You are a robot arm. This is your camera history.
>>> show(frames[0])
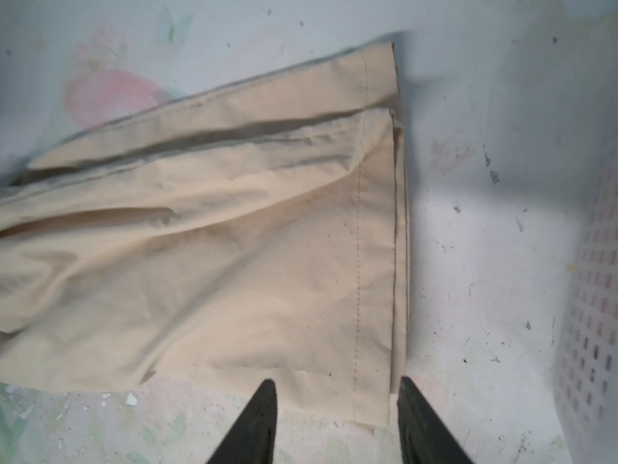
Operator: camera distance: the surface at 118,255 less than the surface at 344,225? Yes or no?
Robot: no
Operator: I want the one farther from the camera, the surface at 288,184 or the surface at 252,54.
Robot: the surface at 252,54
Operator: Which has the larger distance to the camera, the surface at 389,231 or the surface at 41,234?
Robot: the surface at 41,234
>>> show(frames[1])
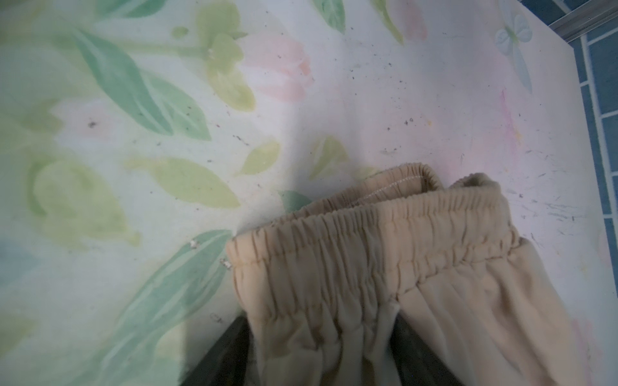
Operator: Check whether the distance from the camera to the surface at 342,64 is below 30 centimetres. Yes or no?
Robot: yes
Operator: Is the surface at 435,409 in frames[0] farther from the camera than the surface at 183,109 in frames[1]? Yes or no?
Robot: yes
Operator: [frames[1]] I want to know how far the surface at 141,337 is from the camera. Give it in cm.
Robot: roughly 8.3 centimetres
